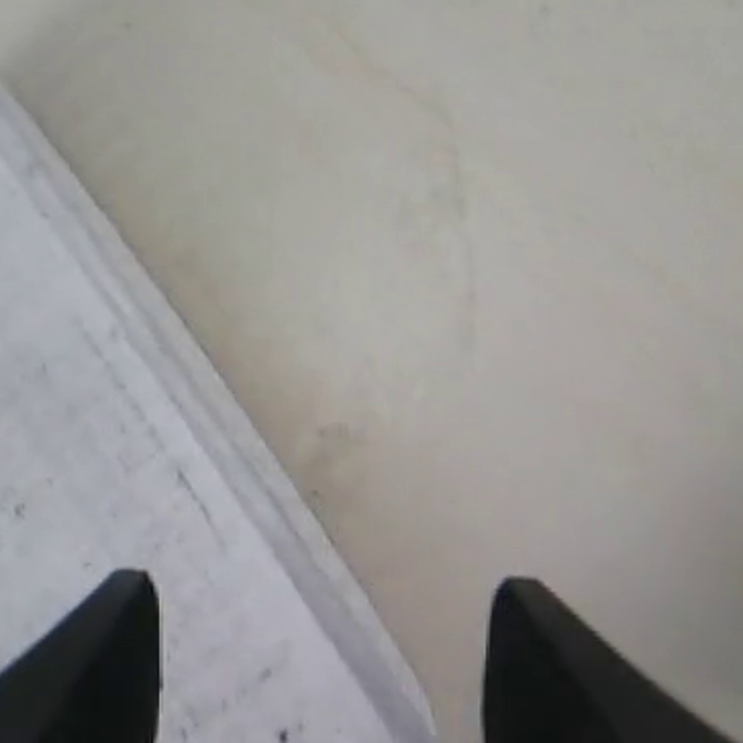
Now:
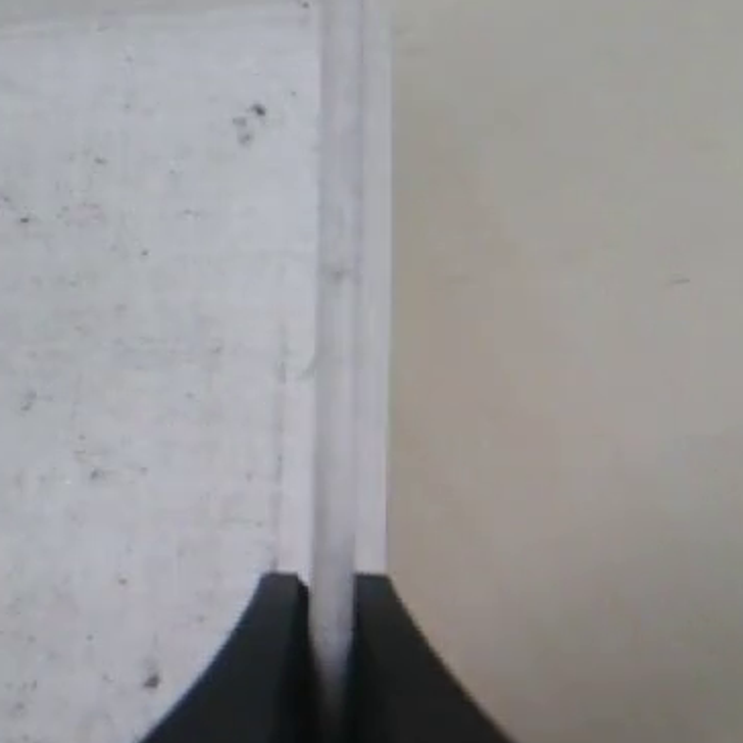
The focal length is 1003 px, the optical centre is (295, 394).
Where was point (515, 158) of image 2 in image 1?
out of view
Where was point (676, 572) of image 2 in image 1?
out of view
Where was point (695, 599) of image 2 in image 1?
out of view
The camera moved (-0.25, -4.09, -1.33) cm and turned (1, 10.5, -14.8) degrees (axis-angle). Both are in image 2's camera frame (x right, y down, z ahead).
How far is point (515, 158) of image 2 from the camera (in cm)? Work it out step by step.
In image 1: out of view, so can't triangulate
Depth by eye ~ 25.6 cm
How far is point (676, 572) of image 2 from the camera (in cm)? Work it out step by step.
In image 1: out of view, so can't triangulate
Depth by eye ~ 24.8 cm
